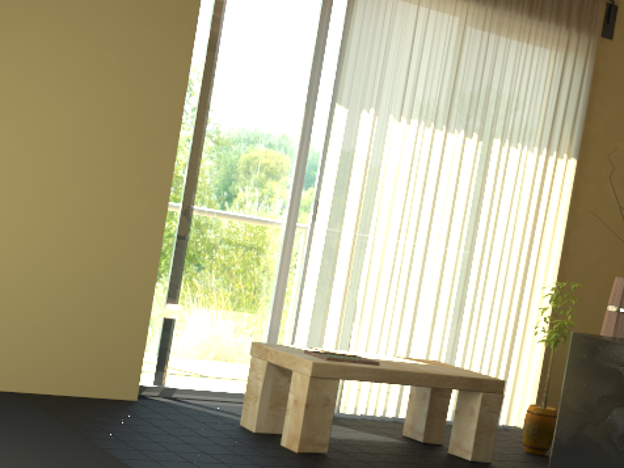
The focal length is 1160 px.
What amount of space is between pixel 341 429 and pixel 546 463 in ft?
3.37

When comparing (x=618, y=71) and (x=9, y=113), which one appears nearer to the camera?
(x=9, y=113)

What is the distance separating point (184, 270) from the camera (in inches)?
231

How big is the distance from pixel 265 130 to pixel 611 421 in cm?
270

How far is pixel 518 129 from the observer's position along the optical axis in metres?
6.73

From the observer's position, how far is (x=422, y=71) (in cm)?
634

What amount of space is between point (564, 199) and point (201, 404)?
2560 mm

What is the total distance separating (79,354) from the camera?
5.42 meters

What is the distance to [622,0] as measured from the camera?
714cm

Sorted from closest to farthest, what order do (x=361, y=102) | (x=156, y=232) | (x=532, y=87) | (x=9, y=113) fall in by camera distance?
(x=9, y=113)
(x=156, y=232)
(x=361, y=102)
(x=532, y=87)

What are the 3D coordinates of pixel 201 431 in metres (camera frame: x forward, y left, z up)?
(5.09, 0.49, -0.87)

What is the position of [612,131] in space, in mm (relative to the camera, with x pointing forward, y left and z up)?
(7203, -1799, 613)

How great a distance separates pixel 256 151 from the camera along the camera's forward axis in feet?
19.8

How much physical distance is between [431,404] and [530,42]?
2213 millimetres

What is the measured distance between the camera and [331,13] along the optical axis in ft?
20.4

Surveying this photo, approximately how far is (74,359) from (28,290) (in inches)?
16.2

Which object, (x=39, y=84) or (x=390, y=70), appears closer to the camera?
(x=39, y=84)

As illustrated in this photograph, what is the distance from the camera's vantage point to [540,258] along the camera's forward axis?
272 inches

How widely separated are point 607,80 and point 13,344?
3919 millimetres

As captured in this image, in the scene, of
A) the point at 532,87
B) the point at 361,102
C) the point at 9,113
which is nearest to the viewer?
the point at 9,113

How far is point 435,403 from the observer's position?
5.86 m

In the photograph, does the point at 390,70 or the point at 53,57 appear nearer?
the point at 53,57

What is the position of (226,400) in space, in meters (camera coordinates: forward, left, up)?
(6.07, 0.45, -0.87)
